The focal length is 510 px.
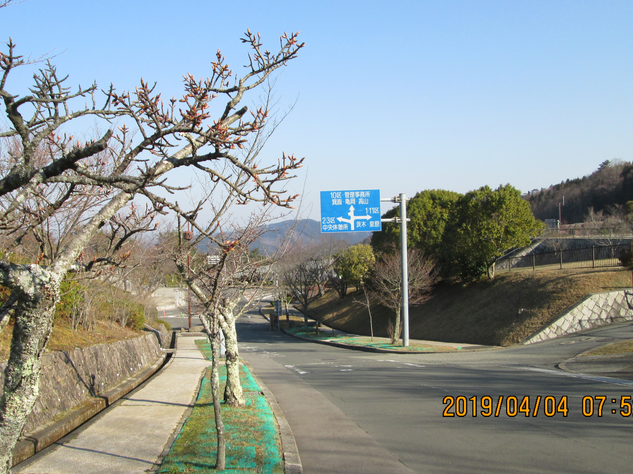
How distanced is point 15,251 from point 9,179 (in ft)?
27.9

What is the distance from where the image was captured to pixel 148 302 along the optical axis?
3081 cm

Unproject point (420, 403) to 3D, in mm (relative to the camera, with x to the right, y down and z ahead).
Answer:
(2035, 3298, 10305)

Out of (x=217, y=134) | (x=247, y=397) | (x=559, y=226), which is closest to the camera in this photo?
(x=217, y=134)

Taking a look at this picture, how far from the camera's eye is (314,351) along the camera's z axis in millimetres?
26240

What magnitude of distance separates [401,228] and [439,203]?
15.8 meters

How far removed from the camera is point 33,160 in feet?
11.8

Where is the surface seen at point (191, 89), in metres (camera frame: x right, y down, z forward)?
(-0.94, -1.11, 3.77)

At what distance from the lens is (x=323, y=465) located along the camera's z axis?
6.71 m

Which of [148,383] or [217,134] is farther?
[148,383]

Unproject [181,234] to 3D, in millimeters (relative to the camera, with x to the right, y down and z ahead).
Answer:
(-2324, -36, 8643)

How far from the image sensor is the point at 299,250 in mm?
44264

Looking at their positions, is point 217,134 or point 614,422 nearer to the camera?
point 217,134

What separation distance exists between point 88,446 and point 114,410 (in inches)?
107

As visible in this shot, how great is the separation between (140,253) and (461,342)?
1786 centimetres

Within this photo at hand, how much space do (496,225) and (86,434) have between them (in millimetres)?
26333

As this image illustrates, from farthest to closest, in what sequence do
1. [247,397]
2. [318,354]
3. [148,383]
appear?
1. [318,354]
2. [148,383]
3. [247,397]

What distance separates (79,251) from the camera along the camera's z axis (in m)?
3.70

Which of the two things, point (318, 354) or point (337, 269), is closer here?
point (318, 354)

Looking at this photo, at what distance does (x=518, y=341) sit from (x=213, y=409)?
17.1m

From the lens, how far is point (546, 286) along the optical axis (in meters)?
26.0

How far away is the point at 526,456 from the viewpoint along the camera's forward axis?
663 centimetres

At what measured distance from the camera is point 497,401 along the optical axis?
9.85 m
